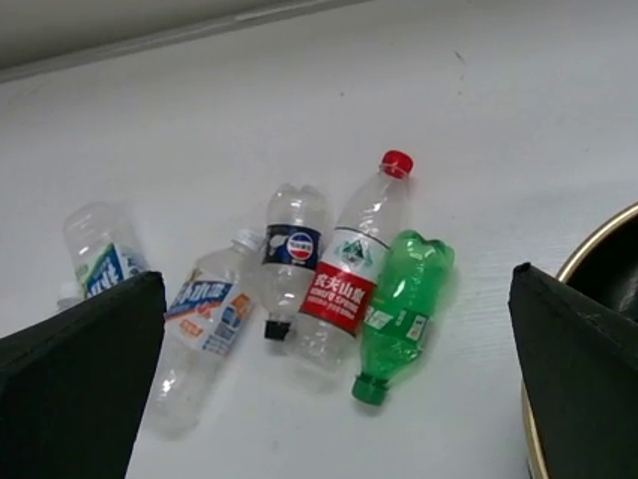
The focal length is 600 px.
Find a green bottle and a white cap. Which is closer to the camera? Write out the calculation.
Green bottle: at (419, 263), depth ≈ 53.3 cm
White cap: at (245, 236), depth ≈ 60.9 cm
Compare the depths: 53.3 < 60.9
Closer: green bottle
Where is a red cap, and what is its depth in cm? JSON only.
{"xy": [395, 162], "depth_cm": 60.3}
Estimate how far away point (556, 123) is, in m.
0.616
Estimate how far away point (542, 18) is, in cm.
68.0
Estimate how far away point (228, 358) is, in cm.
60.6
